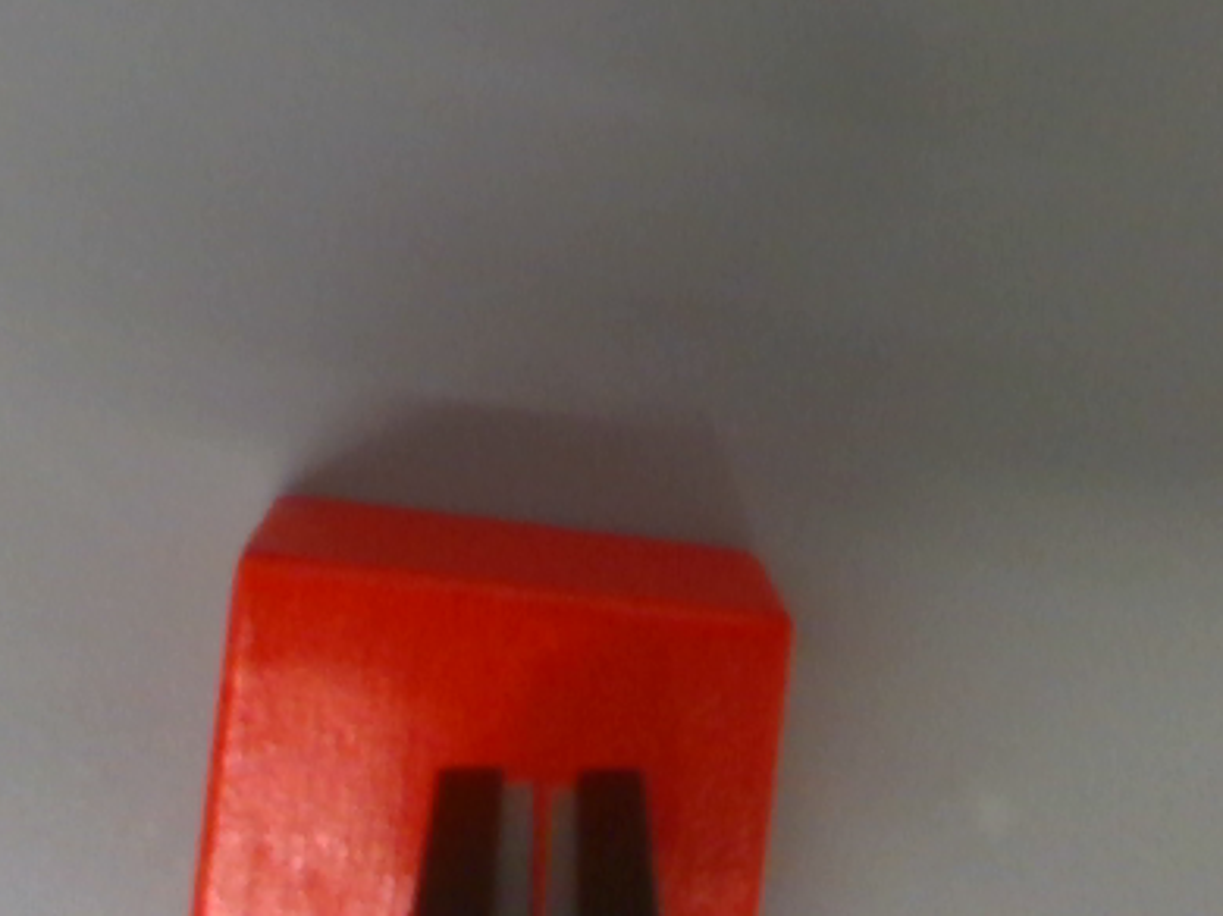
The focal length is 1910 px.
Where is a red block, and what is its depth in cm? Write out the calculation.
Pixel: (493, 710)
Edges: (216, 701), (777, 766)
Apparent span = sqrt((777 - 216)^2 + (766 - 701)^2) = 565 px
True span: about 4.4 cm
Depth = focal length * true span / apparent span = 1910 * 4.4 / 565 = 14.9 cm
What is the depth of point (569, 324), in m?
0.166
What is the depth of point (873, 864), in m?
0.170
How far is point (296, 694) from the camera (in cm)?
14.8
